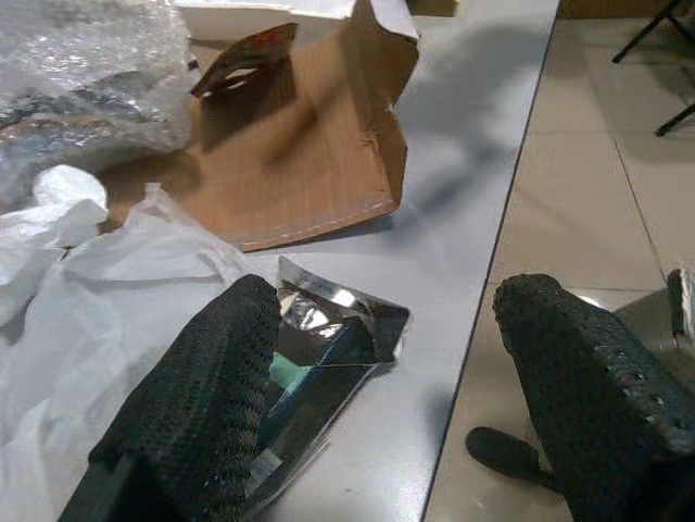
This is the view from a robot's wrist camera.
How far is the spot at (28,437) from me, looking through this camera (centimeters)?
Around 14.4 cm.

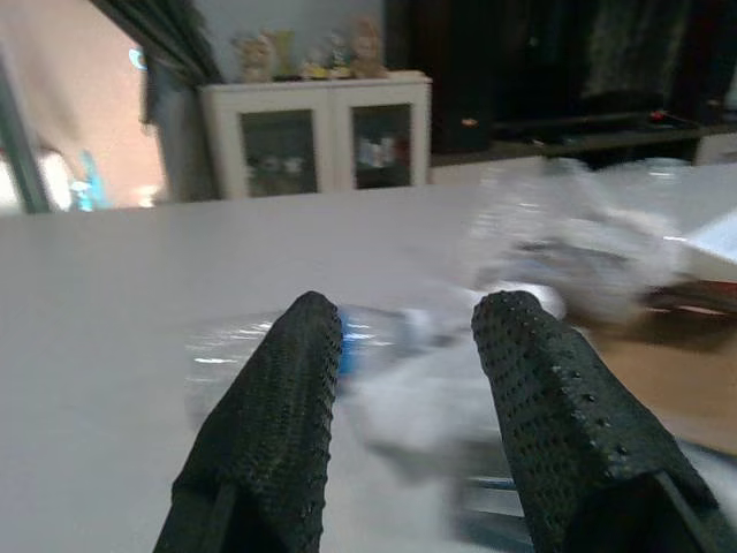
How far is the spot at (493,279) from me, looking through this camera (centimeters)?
Around 31.5 cm.

